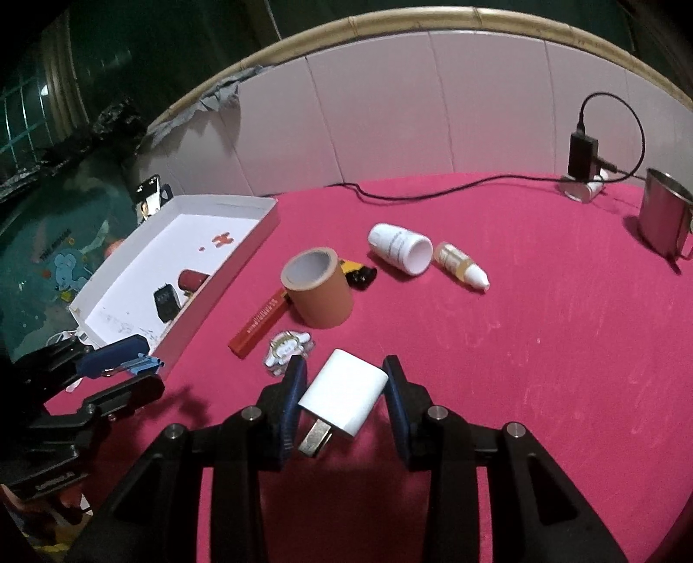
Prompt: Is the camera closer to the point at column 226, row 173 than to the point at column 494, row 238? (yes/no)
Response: no

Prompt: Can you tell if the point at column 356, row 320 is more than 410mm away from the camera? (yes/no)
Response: no

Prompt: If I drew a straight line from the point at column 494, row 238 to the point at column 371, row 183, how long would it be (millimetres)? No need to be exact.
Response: 252

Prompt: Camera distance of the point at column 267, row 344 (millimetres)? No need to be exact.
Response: 228

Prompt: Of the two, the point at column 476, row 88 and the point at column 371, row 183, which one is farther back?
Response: point at column 371, row 183

